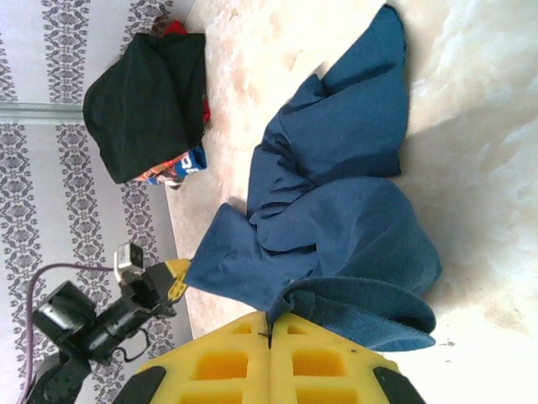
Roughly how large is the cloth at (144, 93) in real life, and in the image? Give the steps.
Physical span ≈ 23.6 cm
Edge pixels: (144, 34), (144, 171)
Span in pixels = 171 − 34 = 137 px
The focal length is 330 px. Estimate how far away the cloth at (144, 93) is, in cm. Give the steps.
Depth = focal length × physical span ÷ span in pixels = 330 × 23.6 ÷ 137 = 56.8 cm
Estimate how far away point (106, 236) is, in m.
0.857
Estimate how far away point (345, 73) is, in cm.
32.1
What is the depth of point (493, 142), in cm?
22.7
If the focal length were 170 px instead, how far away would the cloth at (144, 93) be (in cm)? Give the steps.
Depth = focal length × physical span ÷ span in pixels = 170 × 23.6 ÷ 137 = 29.3 cm
